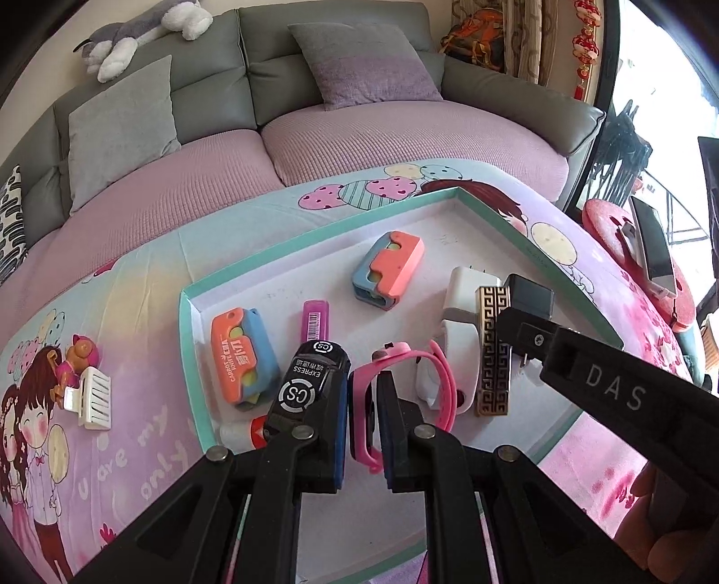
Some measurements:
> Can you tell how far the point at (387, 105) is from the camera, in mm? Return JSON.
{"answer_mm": 609}
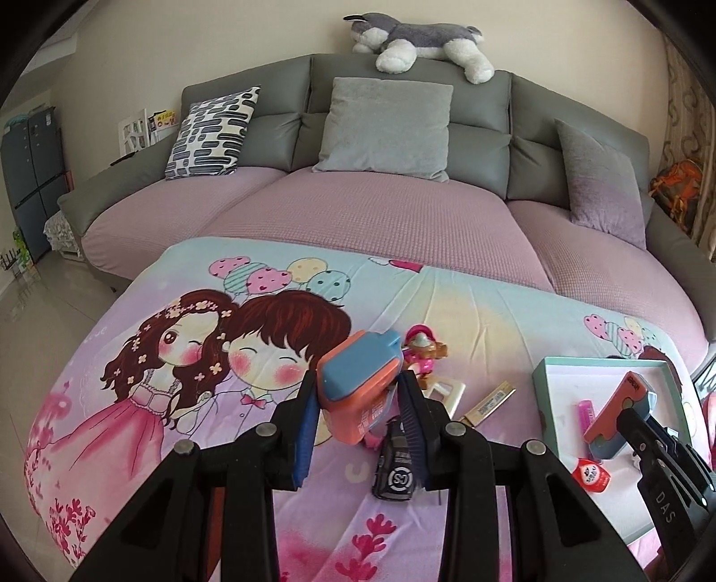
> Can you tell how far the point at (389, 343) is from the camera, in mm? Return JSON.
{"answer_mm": 112}
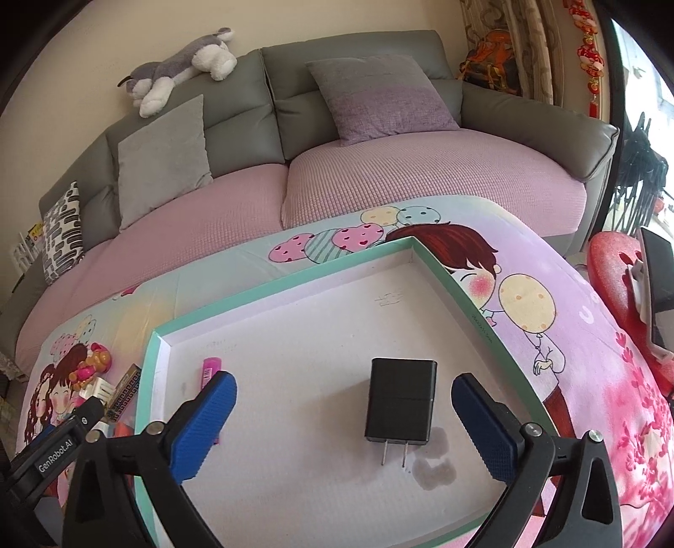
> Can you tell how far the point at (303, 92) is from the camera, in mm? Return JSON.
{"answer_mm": 725}
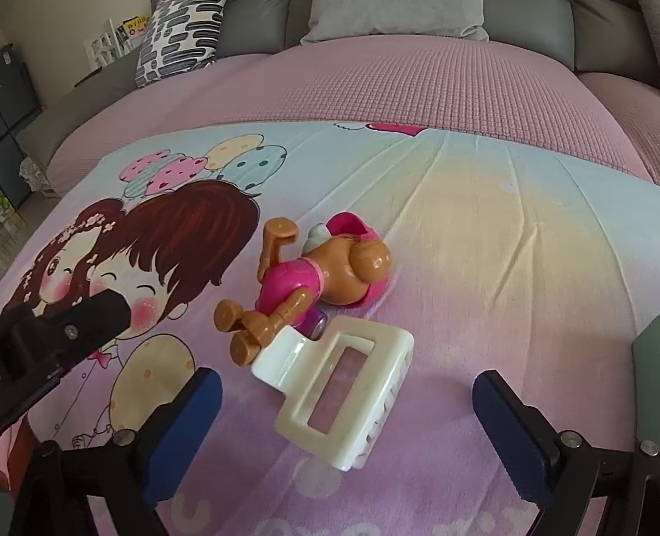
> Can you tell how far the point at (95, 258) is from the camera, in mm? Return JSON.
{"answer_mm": 213}
